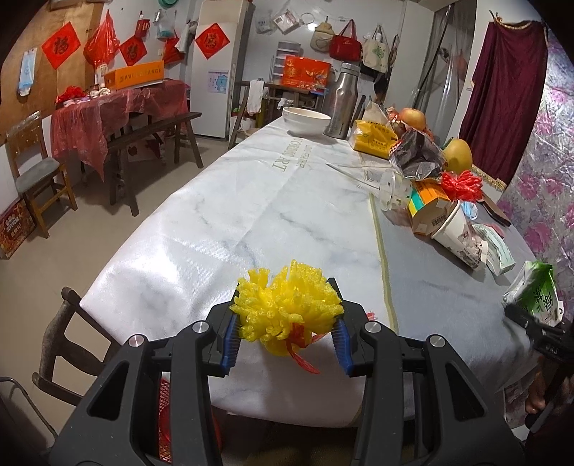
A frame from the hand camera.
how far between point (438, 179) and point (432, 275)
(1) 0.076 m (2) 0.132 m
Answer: 2
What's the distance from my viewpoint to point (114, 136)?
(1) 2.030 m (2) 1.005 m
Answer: 2
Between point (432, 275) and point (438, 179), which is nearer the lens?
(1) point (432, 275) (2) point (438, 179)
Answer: 1
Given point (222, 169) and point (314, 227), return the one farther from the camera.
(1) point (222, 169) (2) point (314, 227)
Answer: 1
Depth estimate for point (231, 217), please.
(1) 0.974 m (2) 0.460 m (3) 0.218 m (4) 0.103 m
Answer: 3
